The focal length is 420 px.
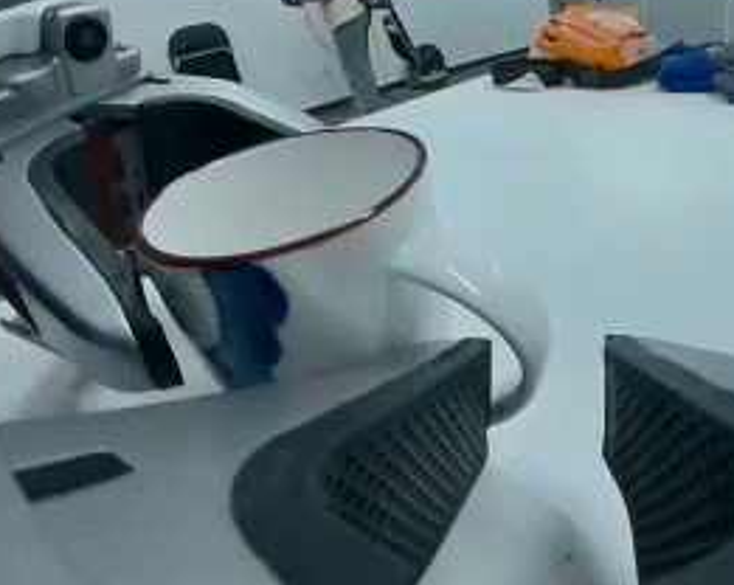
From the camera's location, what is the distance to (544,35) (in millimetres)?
455

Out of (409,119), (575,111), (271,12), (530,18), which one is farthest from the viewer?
(530,18)

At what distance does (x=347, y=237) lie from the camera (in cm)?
10.3

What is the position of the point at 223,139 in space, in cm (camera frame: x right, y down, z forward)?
(-6.4, -6.1, 18.4)

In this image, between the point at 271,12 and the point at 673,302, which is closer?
the point at 673,302

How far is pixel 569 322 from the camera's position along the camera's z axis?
18.5 centimetres

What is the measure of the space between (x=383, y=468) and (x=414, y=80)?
4.649 m

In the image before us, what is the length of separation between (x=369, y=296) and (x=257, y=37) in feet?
13.072

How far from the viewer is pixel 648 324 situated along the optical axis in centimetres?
16.5

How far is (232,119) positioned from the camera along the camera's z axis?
17.9 centimetres

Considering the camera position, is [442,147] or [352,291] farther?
[442,147]

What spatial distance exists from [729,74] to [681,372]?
17.00 inches

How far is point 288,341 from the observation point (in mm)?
113

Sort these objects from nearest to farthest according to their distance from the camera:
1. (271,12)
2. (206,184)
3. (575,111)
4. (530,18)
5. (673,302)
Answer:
(206,184), (673,302), (575,111), (271,12), (530,18)

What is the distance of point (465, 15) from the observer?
4.058 m

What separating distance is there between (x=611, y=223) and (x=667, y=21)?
17.728 feet

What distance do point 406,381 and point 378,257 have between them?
0.029 m

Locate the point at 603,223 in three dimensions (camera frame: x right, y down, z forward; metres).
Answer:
(0.138, -0.035, 0.228)

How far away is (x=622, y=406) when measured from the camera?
0.314 feet

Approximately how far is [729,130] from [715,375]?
33.0 centimetres

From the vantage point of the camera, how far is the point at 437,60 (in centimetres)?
408.5

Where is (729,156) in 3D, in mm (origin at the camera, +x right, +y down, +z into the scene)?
(267, -85, 230)

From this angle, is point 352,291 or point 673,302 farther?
point 673,302
